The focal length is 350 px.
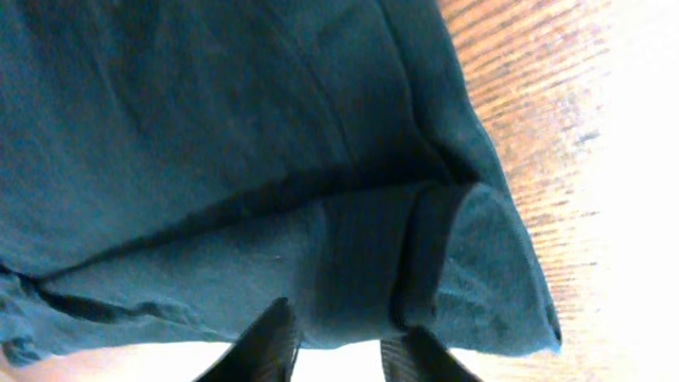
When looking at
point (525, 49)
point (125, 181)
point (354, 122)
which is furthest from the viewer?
point (125, 181)

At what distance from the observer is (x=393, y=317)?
8.7cm

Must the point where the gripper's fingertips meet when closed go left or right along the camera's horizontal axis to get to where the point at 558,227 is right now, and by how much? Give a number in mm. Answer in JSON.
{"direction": "right", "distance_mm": 55}

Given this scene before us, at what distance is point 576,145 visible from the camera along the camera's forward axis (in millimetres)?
73

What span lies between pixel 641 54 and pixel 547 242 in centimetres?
4.6

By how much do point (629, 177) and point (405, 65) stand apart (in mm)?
53

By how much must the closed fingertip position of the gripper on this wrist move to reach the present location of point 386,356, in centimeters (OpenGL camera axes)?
(1.4, -1.2, -0.2)

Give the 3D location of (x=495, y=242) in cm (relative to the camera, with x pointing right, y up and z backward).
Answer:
(4.0, -1.3, -8.7)

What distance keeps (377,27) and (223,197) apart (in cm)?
7.9

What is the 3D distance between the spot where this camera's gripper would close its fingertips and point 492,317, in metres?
0.047

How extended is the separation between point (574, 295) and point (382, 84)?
0.253ft

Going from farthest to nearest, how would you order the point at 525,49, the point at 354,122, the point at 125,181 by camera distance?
the point at 125,181
the point at 354,122
the point at 525,49

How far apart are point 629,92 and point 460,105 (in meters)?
0.030

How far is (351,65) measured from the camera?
0.263 feet

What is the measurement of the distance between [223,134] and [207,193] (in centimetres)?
2.9

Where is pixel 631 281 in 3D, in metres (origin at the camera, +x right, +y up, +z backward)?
(0.073, -0.023, -0.085)

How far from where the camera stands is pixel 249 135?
0.103 meters

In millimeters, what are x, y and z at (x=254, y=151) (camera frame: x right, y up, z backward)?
(-25, 12, -105)

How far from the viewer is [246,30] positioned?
8.5 cm

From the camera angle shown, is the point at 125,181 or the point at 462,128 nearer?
the point at 462,128

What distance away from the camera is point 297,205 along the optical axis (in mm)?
110

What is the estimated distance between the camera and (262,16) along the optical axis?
0.266 feet

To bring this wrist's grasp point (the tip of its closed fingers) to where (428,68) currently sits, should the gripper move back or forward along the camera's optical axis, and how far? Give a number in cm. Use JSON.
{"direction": "back", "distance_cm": 2.0}

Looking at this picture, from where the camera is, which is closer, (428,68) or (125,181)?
(428,68)

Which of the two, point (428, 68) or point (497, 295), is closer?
point (428, 68)

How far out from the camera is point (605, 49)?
0.063 m

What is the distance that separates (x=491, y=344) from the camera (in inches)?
4.18
